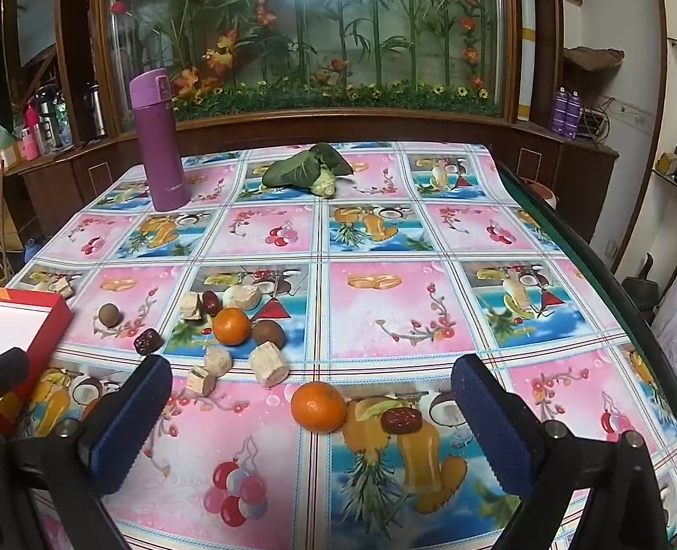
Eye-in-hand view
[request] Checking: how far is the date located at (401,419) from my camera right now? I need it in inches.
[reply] about 8.4 in
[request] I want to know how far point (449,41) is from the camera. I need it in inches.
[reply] about 43.4 in
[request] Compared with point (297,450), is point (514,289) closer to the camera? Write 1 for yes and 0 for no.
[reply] 0
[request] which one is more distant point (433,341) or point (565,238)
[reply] point (565,238)
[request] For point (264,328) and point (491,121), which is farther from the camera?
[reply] point (491,121)
